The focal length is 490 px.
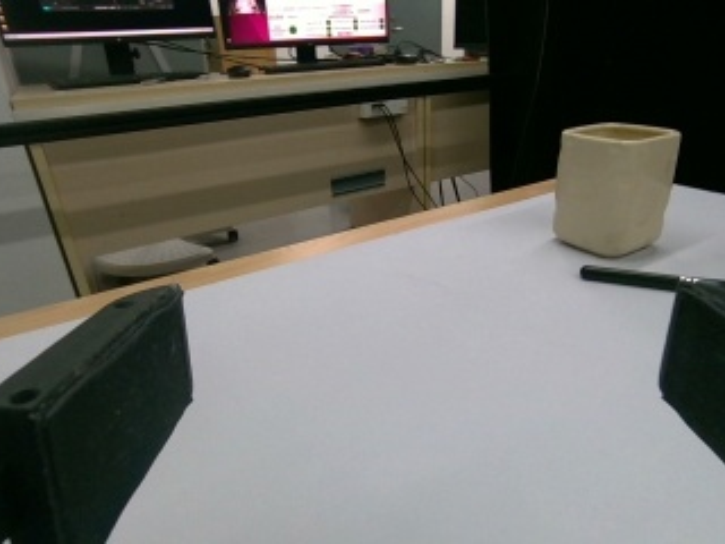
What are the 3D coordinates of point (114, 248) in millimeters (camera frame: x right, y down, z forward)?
(-693, -67, 1385)

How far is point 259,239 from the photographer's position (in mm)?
2260

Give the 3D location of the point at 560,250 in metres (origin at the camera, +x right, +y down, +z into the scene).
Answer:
(0.193, -0.021, 0.473)

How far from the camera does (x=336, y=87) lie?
137.9cm

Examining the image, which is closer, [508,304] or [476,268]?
[508,304]

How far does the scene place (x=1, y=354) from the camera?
0.362m

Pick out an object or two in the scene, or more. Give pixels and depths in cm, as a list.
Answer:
- cup (617, 189): 41.7 cm

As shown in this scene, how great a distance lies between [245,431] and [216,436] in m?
0.016

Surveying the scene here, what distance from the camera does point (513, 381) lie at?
0.298 metres

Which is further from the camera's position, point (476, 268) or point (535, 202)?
point (535, 202)

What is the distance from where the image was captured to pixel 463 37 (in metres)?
2.317

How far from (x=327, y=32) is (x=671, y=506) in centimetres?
187.4

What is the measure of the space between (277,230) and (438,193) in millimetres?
866

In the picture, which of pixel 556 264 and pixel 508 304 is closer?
pixel 508 304

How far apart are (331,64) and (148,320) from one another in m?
1.838

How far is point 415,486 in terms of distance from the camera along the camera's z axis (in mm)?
232

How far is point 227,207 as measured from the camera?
59.05 inches

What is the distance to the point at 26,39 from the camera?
1.412 m
